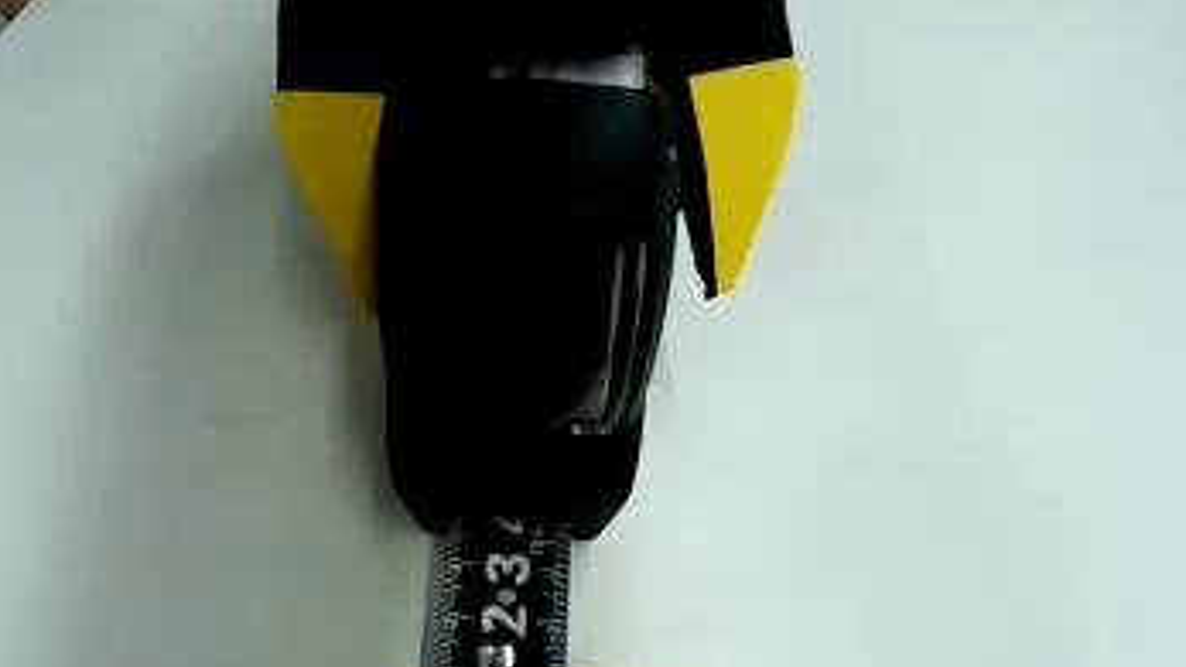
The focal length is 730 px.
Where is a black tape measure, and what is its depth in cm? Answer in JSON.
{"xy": [500, 583], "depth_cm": 12.3}
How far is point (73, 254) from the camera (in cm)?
18.9
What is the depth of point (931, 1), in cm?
28.0
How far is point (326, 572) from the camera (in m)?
0.139
